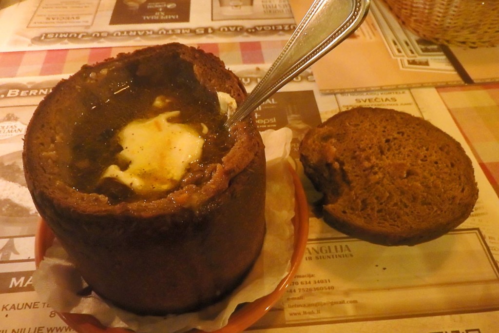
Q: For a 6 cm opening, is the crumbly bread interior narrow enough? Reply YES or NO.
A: NO
